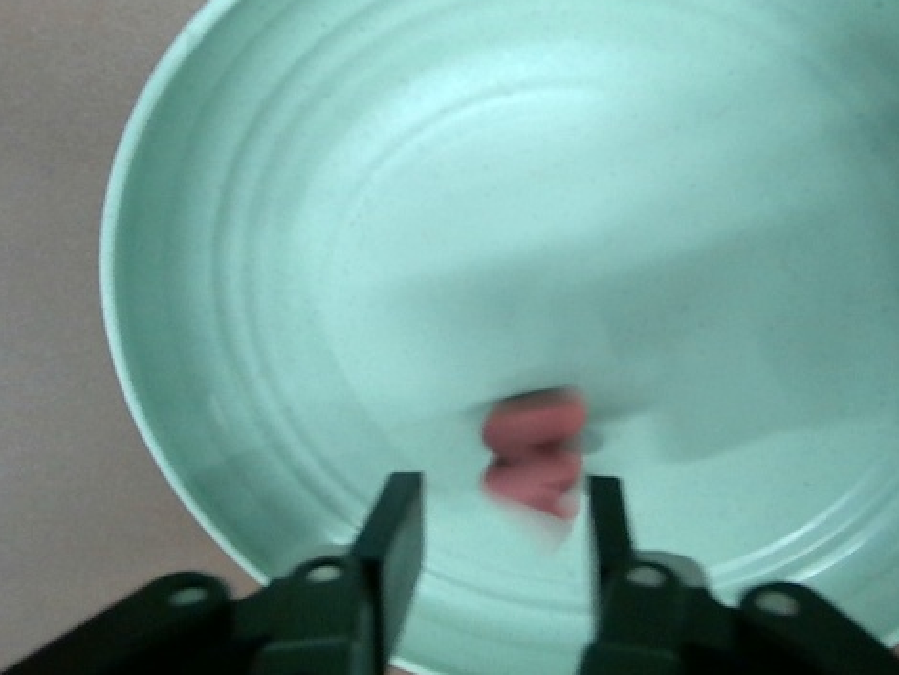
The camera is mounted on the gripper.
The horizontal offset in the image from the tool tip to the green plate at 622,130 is 2.5 cm right.
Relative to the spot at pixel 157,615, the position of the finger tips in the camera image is higher.
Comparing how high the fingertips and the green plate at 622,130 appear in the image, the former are lower.
